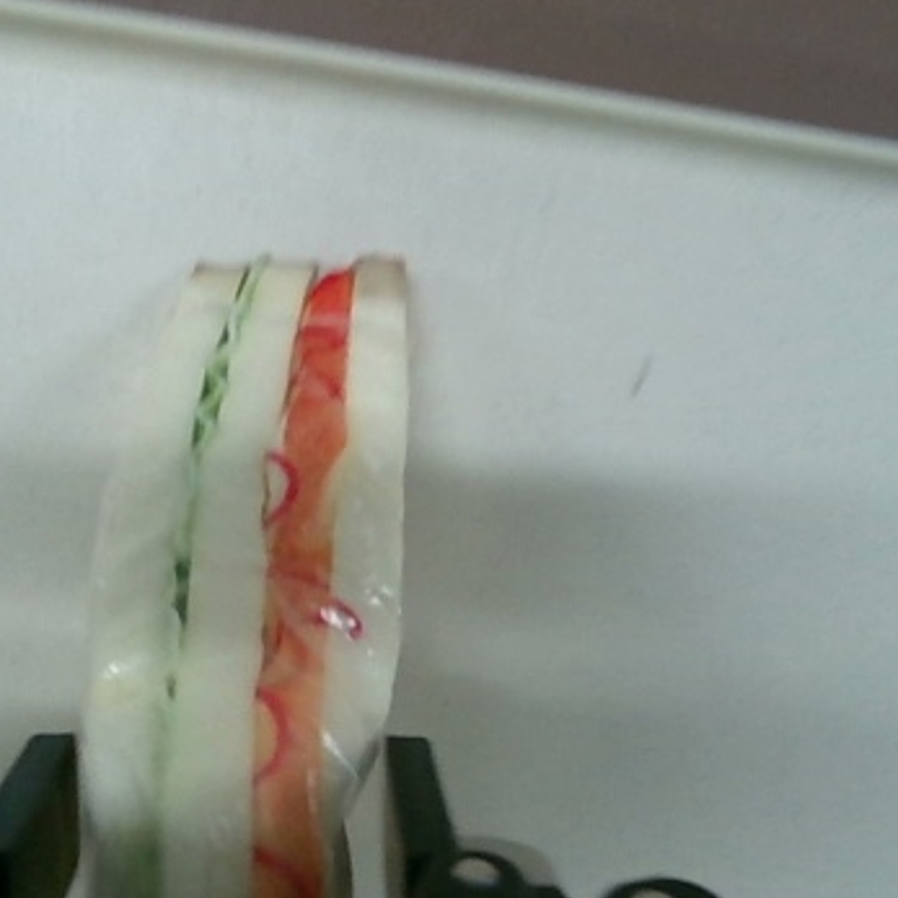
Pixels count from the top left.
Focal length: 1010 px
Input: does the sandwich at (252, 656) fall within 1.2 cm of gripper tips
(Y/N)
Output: N
